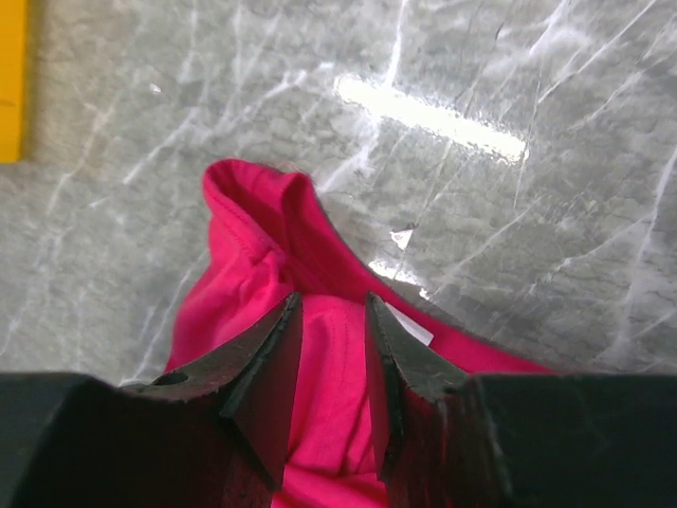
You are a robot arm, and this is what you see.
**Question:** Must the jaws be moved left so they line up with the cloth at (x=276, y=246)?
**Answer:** yes

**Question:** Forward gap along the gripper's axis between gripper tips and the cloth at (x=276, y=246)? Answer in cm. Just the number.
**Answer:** 3.5

